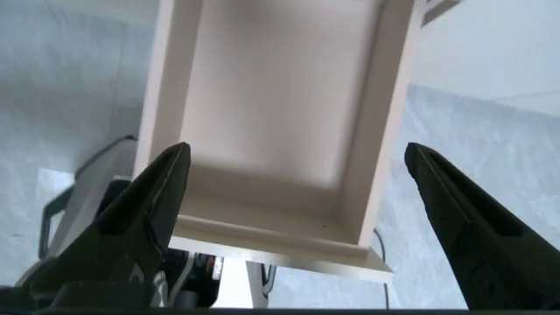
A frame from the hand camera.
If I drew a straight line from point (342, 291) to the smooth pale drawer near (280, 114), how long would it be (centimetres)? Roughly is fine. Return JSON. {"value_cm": 77}
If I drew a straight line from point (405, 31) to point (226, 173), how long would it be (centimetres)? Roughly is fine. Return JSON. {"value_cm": 39}
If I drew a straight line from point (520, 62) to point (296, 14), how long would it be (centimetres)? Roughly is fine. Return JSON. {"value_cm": 42}
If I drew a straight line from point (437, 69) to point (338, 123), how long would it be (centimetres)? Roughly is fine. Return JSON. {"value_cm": 29}
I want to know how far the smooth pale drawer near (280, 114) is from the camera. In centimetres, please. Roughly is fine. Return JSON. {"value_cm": 56}
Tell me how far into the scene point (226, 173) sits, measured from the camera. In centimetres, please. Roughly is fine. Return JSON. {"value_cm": 56}
